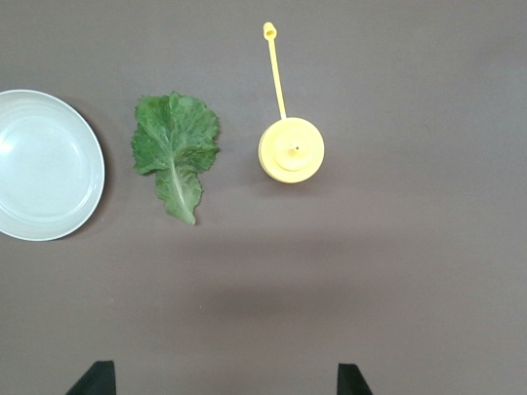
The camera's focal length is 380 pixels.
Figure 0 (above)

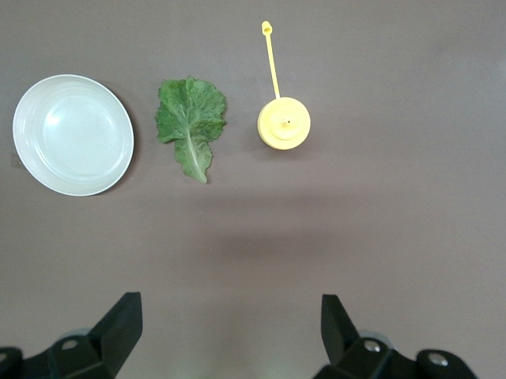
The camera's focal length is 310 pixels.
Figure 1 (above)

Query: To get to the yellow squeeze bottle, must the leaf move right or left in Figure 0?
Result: Right
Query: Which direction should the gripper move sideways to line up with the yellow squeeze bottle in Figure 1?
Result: Right
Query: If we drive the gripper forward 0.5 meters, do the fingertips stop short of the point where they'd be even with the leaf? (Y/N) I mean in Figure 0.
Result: N
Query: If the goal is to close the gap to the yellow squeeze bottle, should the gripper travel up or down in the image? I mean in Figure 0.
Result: Up
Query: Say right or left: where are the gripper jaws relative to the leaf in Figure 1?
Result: Right
